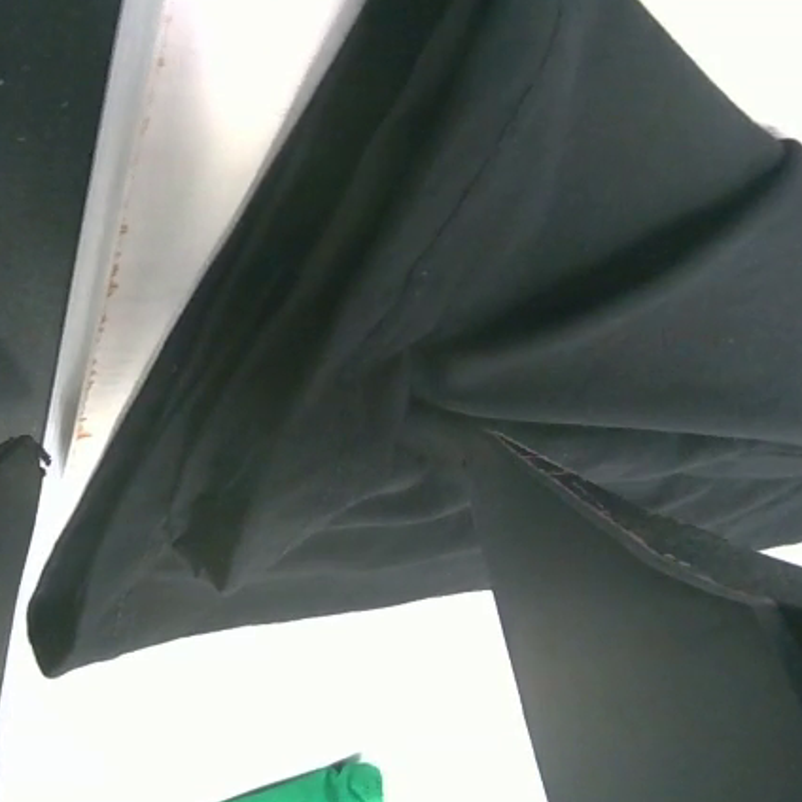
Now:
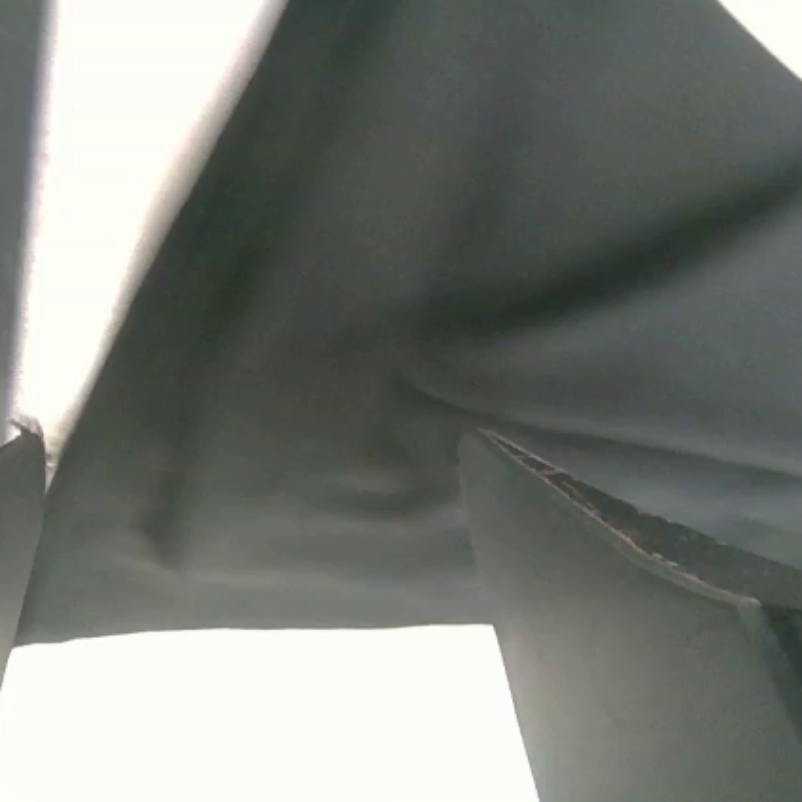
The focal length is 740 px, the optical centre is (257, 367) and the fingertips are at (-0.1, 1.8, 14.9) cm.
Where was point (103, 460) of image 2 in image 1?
[140, 486]
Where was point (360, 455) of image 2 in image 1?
[380, 461]
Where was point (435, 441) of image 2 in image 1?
[445, 442]
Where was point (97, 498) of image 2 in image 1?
[137, 522]
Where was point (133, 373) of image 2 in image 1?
[171, 409]
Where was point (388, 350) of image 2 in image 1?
[406, 371]
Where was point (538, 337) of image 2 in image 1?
[535, 351]
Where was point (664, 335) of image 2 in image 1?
[636, 338]
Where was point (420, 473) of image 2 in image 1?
[432, 472]
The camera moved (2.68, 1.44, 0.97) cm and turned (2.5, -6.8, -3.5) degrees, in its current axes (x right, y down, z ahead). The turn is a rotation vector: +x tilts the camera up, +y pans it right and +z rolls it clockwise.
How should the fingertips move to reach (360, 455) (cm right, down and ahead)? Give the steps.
In image 1: (380, 461)
Lens distortion: small
Corrected for the turn = (380, 461) rotated by (-2.5, 6.8, 3.5) degrees = (466, 507)
Disparity in x = 466 - 360 = 106 px
Pixels from centre = 466 - 257 = 209 px
Depth = (focal length * move right - pixels from centre * move ahead) / disparity = (740 * 2.68 - 209 * 0.97) / 106 = (1983.2 - 202.73) / 106 = 1780.47 / 106 = 16.8 cm
Right of the camera = (x - centre x) * depth / focal length = (360 - 257) * 16.8 / 740 = 2.3 cm
Down from the camera = (y - centre y) * depth / focal length = (455 - 367) * 16.8 / 740 = 2.0 cm
Offset = (right, down, depth) - fingertips = (2.3, 2.0, 16.8) - (-0.1, 1.8, 14.9) = (2.4, 0.2, 1.9) cm
If I closed now, would that point be between the fingertips? maybe
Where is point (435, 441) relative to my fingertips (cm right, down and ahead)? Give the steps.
In image 1: (445, 442)
Lens distortion: small
Corrected for the turn = (445, 442) rotated by (-2.5, 6.8, 3.5) degrees = (537, 493)
Disparity in x = 537 - 435 = 102 px
Pixels from centre = 537 - 257 = 280 px
Depth = (focal length * move right - pixels from centre * move ahead) / disparity = (740 * 2.68 - 280 * 0.97) / 102 = (1983.2 - 271.6) / 102 = 1711.6 / 102 = 16.8 cm
Right of the camera = (x - centre x) * depth / focal length = (435 - 257) * 16.8 / 740 = 4.0 cm
Down from the camera = (y - centre y) * depth / focal length = (441 - 367) * 16.8 / 740 = 1.7 cm
Offset = (right, down, depth) - fingertips = (4.0, 1.7, 16.8) - (-0.1, 1.8, 14.9) = (4.1, -0.1, 1.9) cm
If I closed now, would that point be between the fingertips? maybe
